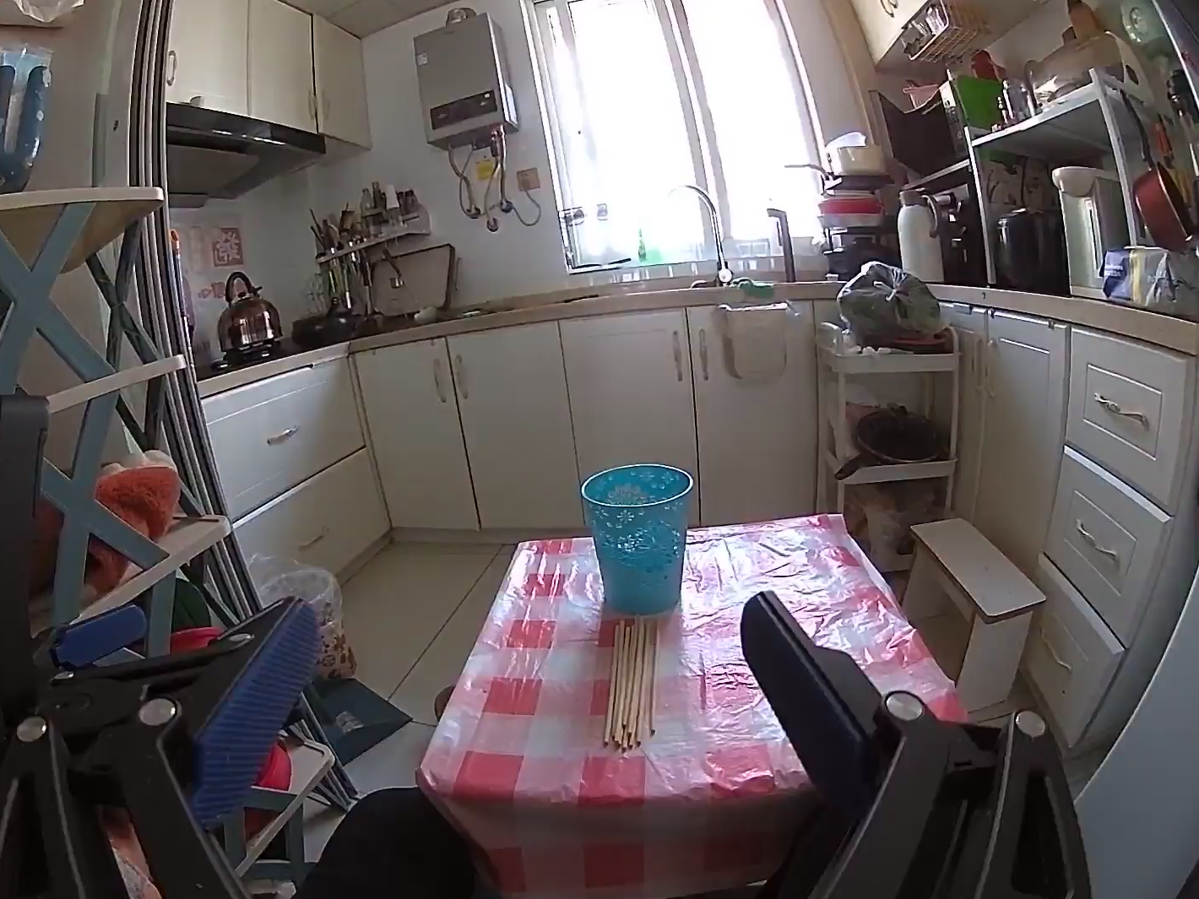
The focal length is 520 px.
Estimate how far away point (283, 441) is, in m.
1.403
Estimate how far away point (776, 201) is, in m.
1.679
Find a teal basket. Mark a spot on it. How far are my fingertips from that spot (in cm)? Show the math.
Where the fingertips would meet: at (534, 599), depth ≈ 12.9 cm
Teal basket: at (626, 560), depth ≈ 59.0 cm
Ahead = object depth − fingertip depth = 59.0 − 12.9 = 46.1 cm
Right of the fingertips ≈ 11.0 cm
Down from the fingertips ≈ 8.4 cm
Straight-line distance = √(ahead² + right² + down²) = √(46.1² + 11.0² + 8.4²) = 48.1 cm
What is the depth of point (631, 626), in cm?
59.7
